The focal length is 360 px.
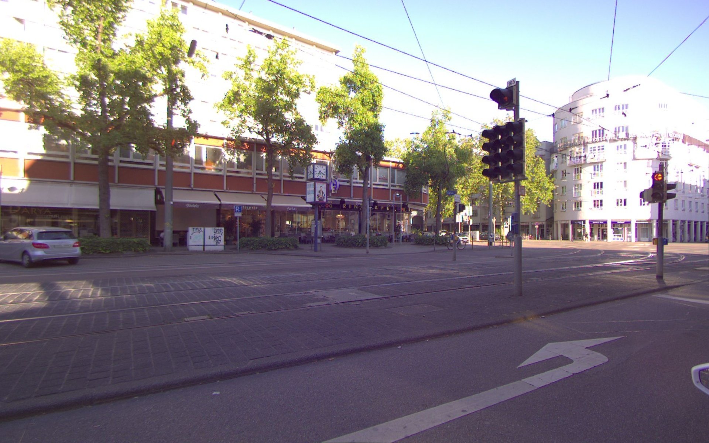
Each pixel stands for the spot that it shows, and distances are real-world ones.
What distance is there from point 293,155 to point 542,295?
75.9 ft

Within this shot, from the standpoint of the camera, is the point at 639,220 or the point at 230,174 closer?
the point at 230,174

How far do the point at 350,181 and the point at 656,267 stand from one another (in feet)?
79.1

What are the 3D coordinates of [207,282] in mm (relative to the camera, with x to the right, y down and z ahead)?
(-3601, 1344, 8735)

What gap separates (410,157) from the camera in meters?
32.4

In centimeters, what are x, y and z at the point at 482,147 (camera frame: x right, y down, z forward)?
(266, -158, 776)

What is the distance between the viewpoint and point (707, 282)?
973 centimetres

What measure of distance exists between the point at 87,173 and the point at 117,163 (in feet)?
5.71

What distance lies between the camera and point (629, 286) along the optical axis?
8.50 m

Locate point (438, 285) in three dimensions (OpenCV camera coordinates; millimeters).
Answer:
(1887, 1376, 8456)

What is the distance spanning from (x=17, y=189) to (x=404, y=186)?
26670 mm

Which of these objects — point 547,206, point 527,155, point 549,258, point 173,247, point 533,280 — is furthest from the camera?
point 547,206

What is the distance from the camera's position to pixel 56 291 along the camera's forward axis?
744cm

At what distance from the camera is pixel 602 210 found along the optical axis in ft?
192

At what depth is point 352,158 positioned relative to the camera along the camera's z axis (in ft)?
90.1

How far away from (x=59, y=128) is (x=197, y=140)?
7.77m

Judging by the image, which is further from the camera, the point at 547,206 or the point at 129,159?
the point at 547,206

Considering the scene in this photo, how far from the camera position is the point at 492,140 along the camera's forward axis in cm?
753

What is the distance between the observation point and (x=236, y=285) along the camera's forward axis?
8320mm

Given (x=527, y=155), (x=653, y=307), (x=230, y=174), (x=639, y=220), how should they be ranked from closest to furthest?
(x=653, y=307) → (x=230, y=174) → (x=639, y=220) → (x=527, y=155)

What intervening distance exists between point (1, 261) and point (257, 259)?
407 inches

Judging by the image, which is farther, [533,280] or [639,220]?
[639,220]

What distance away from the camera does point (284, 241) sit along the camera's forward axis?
2382 centimetres
